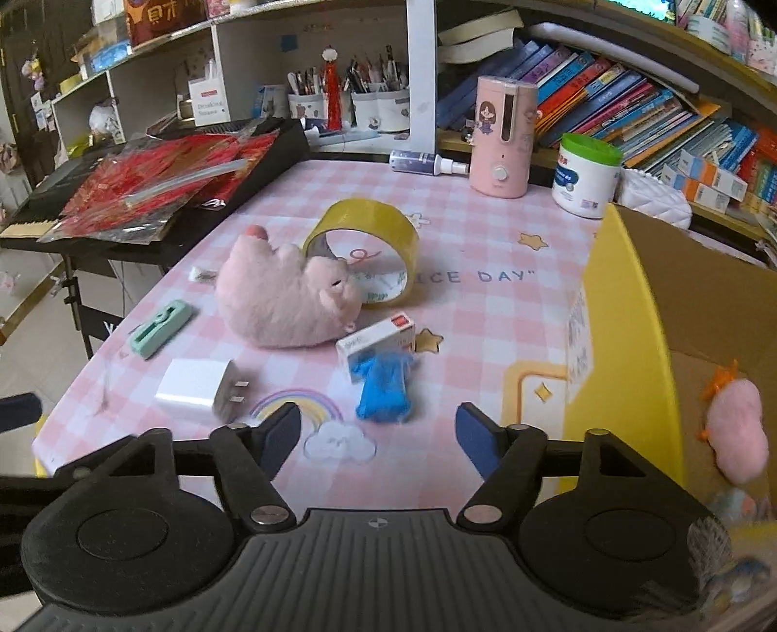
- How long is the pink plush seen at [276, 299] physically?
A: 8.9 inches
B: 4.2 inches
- B
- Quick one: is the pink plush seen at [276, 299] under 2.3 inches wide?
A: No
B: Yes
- A
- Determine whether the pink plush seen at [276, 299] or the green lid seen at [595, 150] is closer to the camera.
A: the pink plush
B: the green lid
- A
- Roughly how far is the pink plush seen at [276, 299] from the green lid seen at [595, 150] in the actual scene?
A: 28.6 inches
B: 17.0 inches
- B
